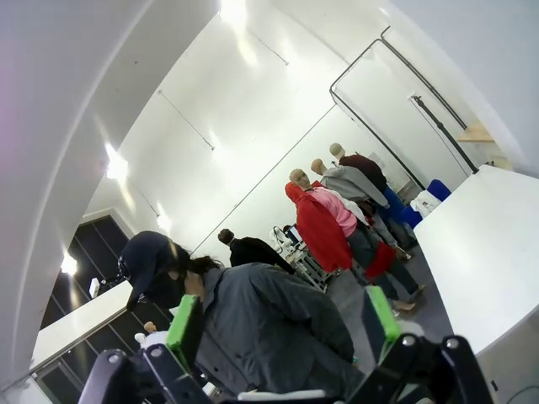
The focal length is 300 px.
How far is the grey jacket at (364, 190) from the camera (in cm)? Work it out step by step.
Real size ≈ 80.3 cm
Edges: (328, 169), (387, 204)
Size in pixels = √((387 − 328)² + (204 − 169)²) = 69 px
Depth = focal length × real size / size in pixels = 300 × 80.3 / 69 = 349.1 cm
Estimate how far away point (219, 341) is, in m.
0.827
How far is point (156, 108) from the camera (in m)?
5.820
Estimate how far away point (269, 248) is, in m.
3.319
